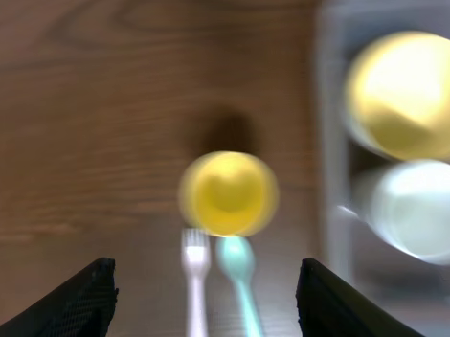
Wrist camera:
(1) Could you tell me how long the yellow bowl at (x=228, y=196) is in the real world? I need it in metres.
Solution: 0.113
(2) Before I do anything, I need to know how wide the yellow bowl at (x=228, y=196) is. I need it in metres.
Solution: 0.075
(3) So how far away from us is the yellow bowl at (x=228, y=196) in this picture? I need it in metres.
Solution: 0.289
